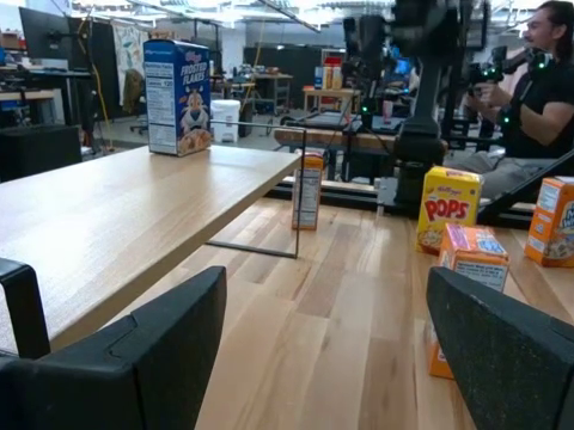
Along the viewing direction, how far away is the spot at pixel (x=352, y=204)? 769 mm
Tell me the distance from the camera to the spot at pixel (x=249, y=287). 470 mm
Which one's nearer, the spot at pixel (x=389, y=231) or the spot at pixel (x=311, y=366)? The spot at pixel (x=311, y=366)
